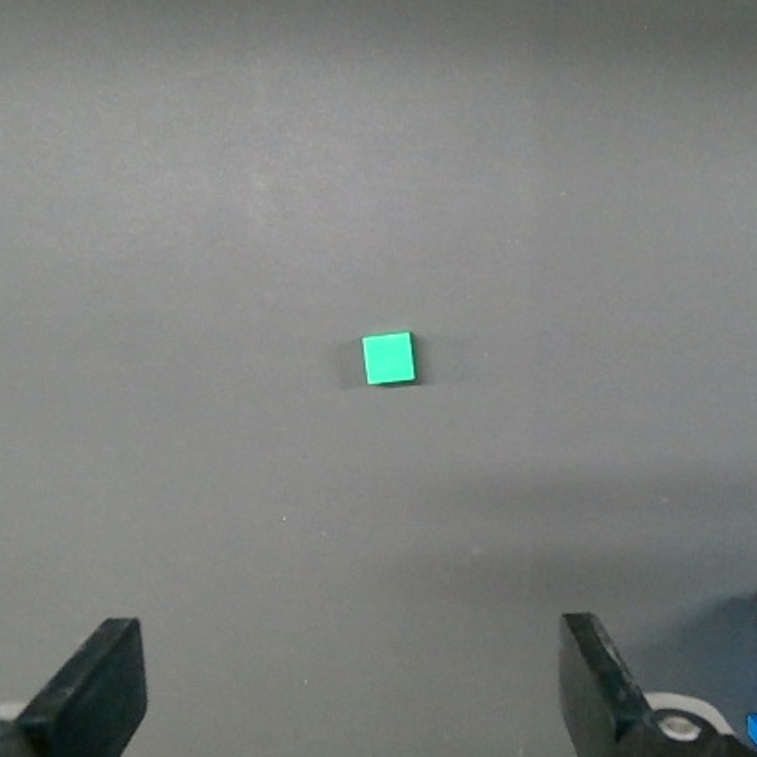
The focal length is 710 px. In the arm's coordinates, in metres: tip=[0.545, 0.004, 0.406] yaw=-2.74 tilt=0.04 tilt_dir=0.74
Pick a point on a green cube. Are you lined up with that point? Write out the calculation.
Green cube: pixel (386, 350)
Going straight down, the gripper lands at: (408, 418)
Gap right in the image: about -0.014 m
Gap up in the image: about 0.056 m
Image right, in the arm's axes = (cos(yaw), sin(yaw)) = (cos(-2.74), sin(-2.74)) = (-0.920, -0.391)
Image up, in the arm's axes = (-sin(yaw), cos(yaw)) = (0.391, -0.920)
Move = gap right * image right + gap up * image up = -0.014 * (-0.920, -0.391) + 0.056 * (0.391, -0.920) = (0.035, -0.046) m
New position = tip + move = (0.545, 0.004) + (0.035, -0.046) = (0.580, -0.042) m
Distance to move = sqrt(0.035^2 + (-0.046)^2) = 0.058 m
Lined up (within 0.02 m)? 0.058 >= 0.02, so no
